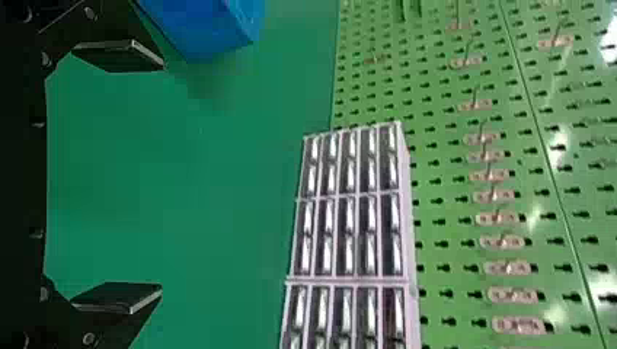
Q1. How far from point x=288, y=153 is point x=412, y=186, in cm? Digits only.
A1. 30.5

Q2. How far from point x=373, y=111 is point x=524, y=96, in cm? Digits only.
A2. 36.9

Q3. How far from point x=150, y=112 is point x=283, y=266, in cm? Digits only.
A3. 36.5

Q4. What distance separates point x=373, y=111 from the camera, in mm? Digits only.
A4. 914

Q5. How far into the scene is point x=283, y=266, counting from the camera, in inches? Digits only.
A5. 23.3

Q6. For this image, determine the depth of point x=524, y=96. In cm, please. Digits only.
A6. 73.5

